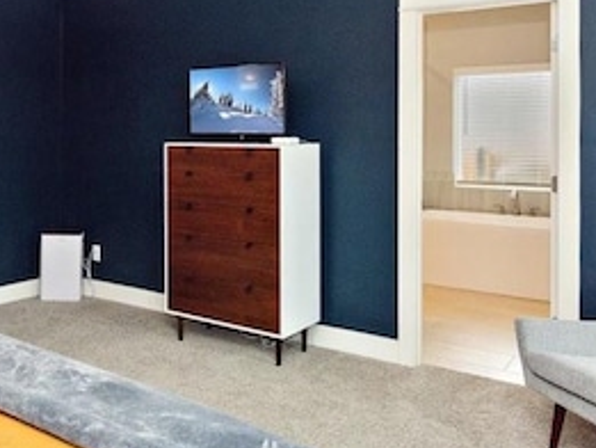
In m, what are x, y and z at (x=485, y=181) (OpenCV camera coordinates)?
(1.75, -0.45, 6.99)

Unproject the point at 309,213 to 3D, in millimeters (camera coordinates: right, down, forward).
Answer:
(50, -79, 4311)

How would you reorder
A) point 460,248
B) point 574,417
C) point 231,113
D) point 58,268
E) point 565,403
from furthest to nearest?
point 460,248 > point 58,268 > point 231,113 > point 574,417 > point 565,403

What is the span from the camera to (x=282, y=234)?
407cm

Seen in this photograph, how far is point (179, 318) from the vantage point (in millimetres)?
4548

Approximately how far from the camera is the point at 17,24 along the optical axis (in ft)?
16.5

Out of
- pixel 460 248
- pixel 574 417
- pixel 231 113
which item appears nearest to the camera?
pixel 574 417

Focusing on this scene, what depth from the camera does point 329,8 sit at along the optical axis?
4.28m

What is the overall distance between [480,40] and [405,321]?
3641 millimetres

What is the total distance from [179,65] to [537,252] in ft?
10.7

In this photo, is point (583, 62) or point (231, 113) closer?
point (583, 62)

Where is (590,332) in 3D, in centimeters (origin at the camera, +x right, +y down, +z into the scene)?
(124, 44, 335)

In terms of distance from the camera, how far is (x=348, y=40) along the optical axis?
426 cm

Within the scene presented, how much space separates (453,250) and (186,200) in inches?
113

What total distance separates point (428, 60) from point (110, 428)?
20.0 feet

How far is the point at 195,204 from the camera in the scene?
4.32m

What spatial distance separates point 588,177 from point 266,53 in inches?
80.4

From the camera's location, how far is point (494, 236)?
20.2 ft

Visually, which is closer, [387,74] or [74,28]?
[387,74]

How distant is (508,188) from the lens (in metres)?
6.74

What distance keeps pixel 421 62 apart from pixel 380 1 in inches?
17.8

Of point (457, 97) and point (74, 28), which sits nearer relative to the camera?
point (74, 28)

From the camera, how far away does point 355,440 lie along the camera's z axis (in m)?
3.26
